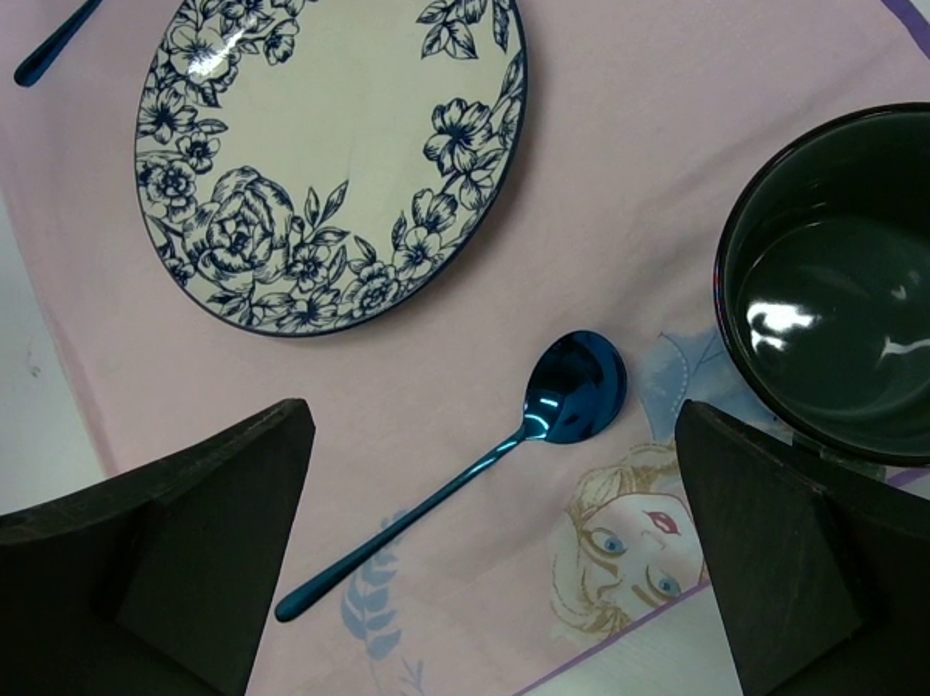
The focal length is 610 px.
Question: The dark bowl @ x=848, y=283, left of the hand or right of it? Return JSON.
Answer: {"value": "right"}

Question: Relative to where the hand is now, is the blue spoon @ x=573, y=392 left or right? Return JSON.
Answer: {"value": "right"}

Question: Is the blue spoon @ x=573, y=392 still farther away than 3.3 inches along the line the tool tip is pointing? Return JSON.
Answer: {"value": false}

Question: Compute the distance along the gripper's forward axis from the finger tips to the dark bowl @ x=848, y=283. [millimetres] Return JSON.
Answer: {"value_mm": 75}

